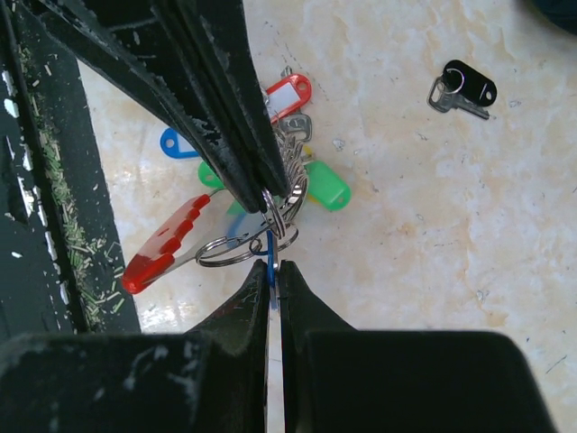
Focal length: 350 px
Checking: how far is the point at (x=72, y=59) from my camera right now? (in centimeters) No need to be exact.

Approximately 24 cm

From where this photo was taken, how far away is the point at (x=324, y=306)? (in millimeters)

Approximately 94 mm

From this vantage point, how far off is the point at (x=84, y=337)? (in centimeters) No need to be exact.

Approximately 3 cm

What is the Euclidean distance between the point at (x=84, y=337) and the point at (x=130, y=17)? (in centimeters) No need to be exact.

Approximately 5 cm

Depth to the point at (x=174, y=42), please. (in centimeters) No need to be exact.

Approximately 6 cm

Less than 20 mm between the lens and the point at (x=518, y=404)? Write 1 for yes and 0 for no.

0

